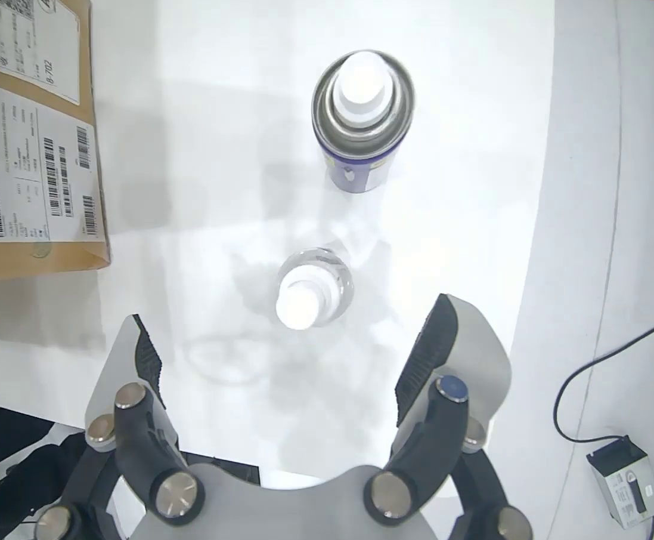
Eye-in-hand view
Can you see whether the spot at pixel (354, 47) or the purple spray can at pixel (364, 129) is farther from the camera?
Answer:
spot at pixel (354, 47)
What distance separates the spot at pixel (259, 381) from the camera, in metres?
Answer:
0.251
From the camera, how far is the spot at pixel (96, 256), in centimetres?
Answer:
23.1
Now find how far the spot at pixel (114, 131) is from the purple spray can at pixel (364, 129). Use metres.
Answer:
0.238
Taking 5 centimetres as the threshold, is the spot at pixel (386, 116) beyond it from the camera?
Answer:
yes
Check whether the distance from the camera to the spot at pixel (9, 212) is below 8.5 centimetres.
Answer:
no
